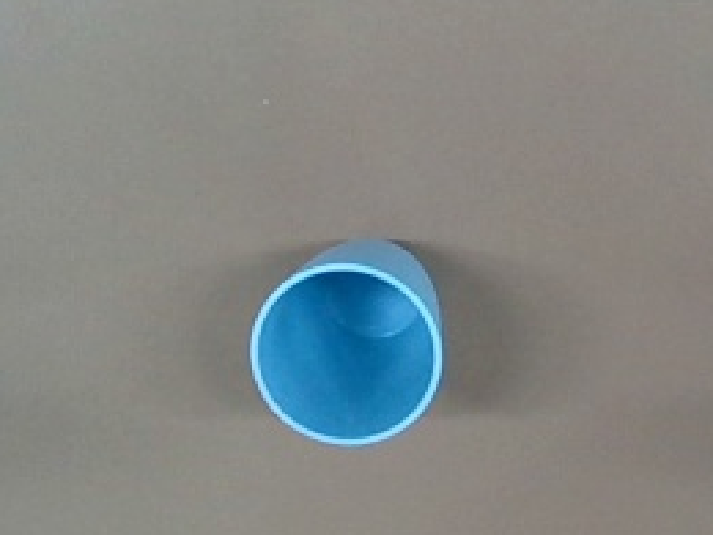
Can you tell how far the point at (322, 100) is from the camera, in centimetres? The z-distance from the camera to the point at (322, 100) is 52.0cm.
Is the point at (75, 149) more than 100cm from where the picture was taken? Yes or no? No
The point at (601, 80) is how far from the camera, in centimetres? The image puts the point at (601, 80) at a depth of 49.9cm.
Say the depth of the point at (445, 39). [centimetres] The camera sees the point at (445, 39) at a depth of 50.5cm.
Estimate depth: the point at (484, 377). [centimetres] In this image, the depth of the point at (484, 377) is roughly 54.3cm.
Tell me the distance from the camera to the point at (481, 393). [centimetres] Along the camera's viewing axis, the point at (481, 393) is 54.5cm out.
